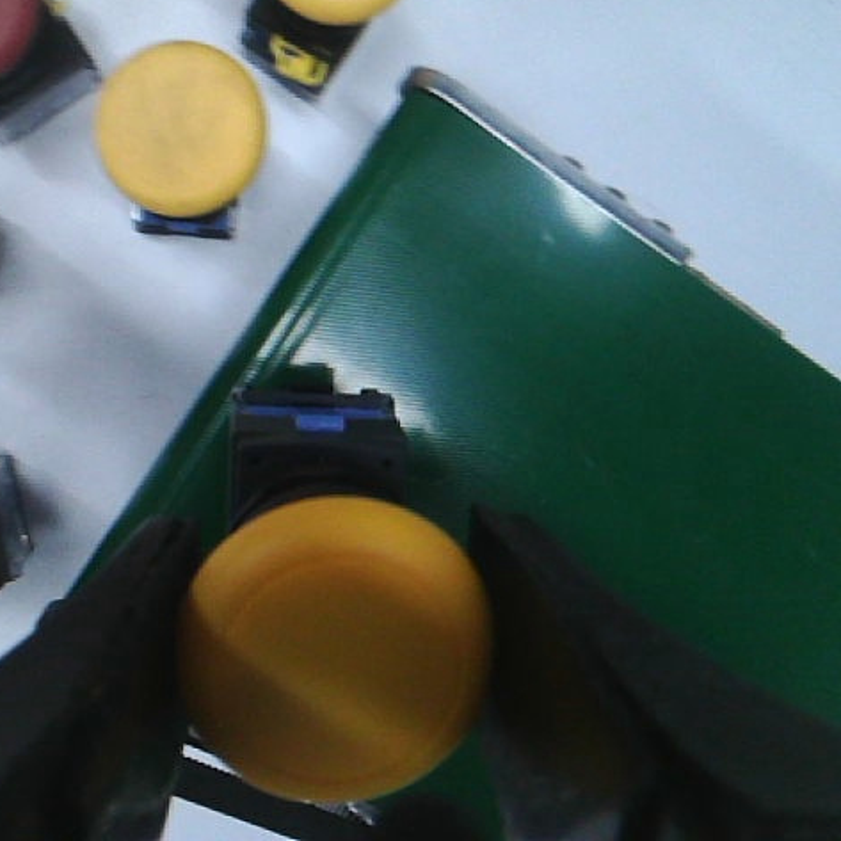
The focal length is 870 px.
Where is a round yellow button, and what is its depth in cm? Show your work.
Position in the image: (335, 626)
Opposite edges: (180, 648), (489, 648)
Size in pixels = 489 - 180 = 309 px
True size ≈ 3.7 cm
Distance from the camera = focal length · true size / size in pixels = 870 · 3.7 / 309 = 10.4 cm
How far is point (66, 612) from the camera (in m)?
0.092
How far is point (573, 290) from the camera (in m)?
0.208
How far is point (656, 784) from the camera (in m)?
0.068
